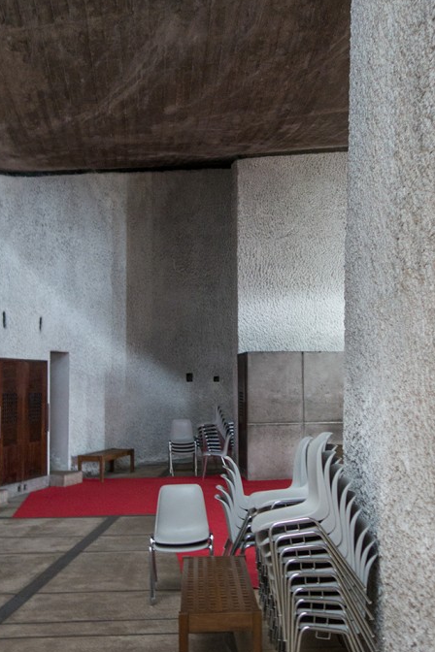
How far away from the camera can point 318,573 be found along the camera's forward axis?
119 inches

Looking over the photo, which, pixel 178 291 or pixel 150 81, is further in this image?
pixel 178 291

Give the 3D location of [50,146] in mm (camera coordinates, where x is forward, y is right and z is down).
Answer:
(7339, -1719, -1849)

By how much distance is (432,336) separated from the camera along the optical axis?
2002 mm

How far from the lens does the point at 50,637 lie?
374 cm

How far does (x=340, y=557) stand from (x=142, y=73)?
465cm

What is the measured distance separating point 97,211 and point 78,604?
7460 millimetres

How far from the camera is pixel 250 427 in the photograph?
897 cm

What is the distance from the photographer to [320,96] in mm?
6939

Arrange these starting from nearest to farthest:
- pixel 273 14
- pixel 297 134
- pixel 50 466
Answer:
pixel 273 14, pixel 297 134, pixel 50 466

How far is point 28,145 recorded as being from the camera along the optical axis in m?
7.30

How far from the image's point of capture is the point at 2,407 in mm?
8480

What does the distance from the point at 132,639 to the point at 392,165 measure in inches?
109

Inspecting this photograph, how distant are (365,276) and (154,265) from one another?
9137mm

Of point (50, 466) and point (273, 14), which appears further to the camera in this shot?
point (50, 466)

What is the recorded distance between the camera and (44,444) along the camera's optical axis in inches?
374

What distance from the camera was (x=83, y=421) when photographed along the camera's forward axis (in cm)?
1037

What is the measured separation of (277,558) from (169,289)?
8923 mm

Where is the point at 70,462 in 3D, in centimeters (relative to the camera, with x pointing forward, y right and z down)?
(994, -207, 193)

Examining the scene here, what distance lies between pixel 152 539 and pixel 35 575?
114 cm

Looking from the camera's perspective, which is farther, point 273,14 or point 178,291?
point 178,291

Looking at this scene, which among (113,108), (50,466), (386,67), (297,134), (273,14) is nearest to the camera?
(386,67)

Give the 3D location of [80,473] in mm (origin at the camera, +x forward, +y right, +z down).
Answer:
(9722, -1897, 2052)
